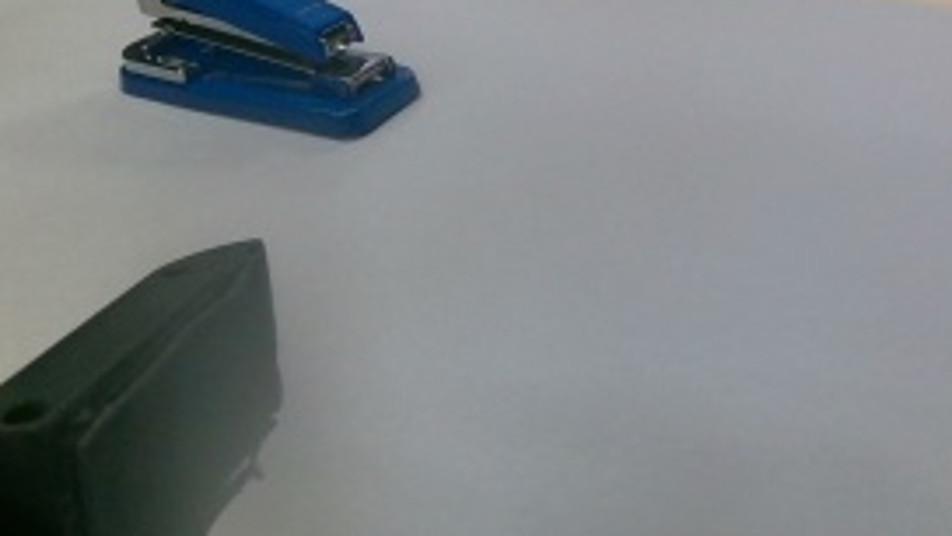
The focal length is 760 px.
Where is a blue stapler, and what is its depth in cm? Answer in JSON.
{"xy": [250, 54], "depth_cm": 30.7}
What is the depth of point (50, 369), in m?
0.064
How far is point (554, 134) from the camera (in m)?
0.289
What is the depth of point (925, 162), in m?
0.262
